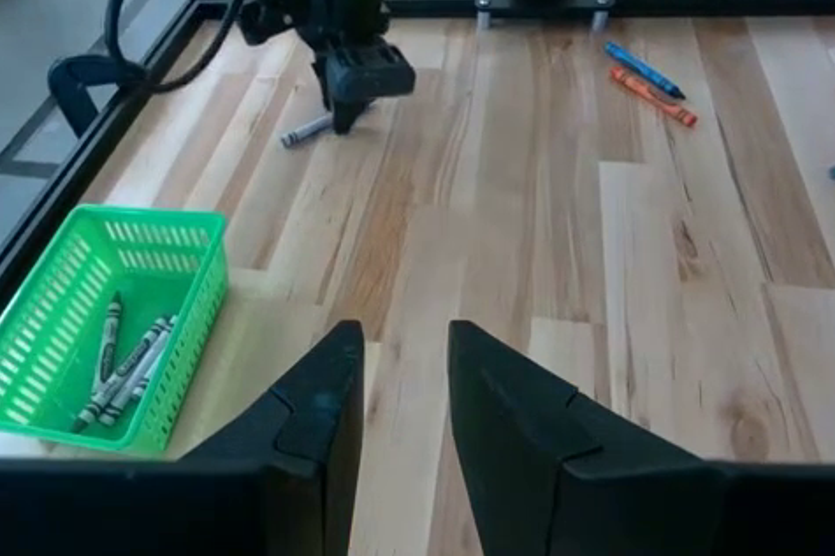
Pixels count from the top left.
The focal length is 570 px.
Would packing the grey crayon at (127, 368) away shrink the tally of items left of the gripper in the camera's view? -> Yes
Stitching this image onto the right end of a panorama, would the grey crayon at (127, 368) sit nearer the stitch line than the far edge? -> Yes
